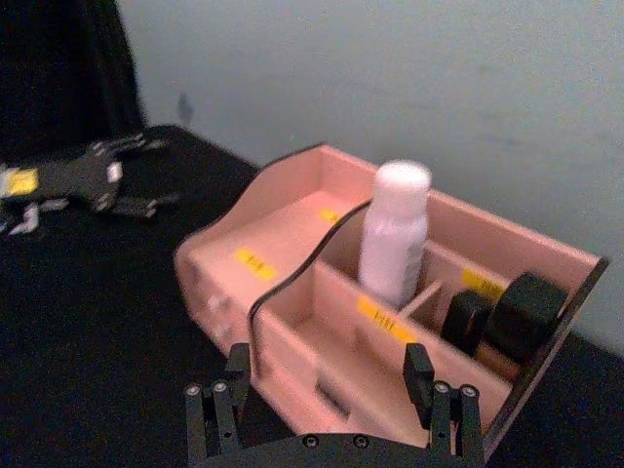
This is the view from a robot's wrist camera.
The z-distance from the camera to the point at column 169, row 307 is 41 cm.
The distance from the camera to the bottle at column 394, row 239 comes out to 25 cm.
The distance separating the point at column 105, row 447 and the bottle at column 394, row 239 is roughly 27 cm.
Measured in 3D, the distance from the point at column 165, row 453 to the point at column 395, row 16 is 45 cm.
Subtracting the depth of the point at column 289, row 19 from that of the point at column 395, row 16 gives -11 cm.
